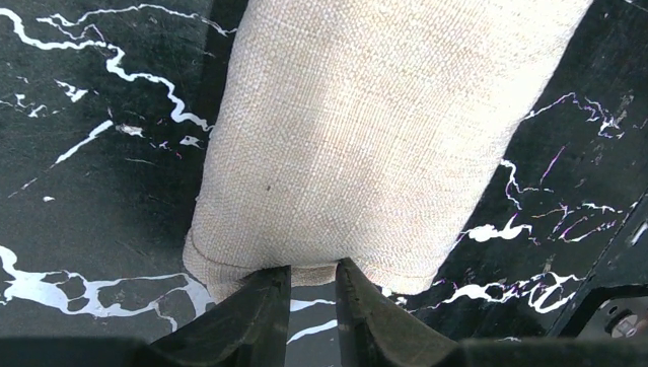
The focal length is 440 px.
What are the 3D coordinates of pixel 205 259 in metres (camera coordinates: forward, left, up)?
(0.122, 0.033, -0.021)

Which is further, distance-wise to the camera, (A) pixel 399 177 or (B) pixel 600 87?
(B) pixel 600 87

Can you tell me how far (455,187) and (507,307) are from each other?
0.403 ft

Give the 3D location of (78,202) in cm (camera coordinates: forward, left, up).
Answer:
(11.4, 6.5, -0.5)

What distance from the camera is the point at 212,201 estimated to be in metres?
0.114

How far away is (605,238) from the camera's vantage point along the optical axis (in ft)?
0.725

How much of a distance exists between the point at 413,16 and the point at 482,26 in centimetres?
1.8

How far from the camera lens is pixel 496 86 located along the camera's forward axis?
0.113m

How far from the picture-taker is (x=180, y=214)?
12.7cm

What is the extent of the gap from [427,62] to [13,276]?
12.3 centimetres

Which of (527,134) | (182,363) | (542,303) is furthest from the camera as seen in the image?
(542,303)

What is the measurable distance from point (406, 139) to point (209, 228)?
57 millimetres

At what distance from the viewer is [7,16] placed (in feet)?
0.297

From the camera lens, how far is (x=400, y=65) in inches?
4.12

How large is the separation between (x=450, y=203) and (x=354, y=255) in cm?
3.2

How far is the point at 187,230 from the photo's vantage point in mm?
130

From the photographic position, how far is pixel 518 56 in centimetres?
11.0

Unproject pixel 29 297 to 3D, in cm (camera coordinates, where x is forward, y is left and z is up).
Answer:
(12.1, 8.4, -3.3)

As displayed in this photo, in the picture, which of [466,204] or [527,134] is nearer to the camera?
[466,204]

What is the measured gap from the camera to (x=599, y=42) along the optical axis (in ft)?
0.505

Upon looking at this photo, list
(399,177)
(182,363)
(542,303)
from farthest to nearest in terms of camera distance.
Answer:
1. (542,303)
2. (399,177)
3. (182,363)

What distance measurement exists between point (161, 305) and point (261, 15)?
0.317ft

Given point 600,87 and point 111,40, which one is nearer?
point 111,40
